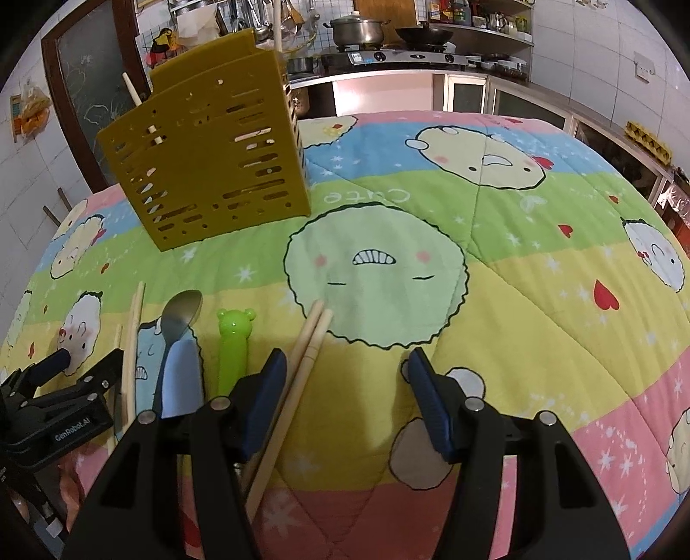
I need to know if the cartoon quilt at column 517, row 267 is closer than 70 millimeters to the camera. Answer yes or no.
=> No.
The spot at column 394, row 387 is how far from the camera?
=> About 115 millimeters.
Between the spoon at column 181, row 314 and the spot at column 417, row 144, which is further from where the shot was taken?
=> The spot at column 417, row 144.
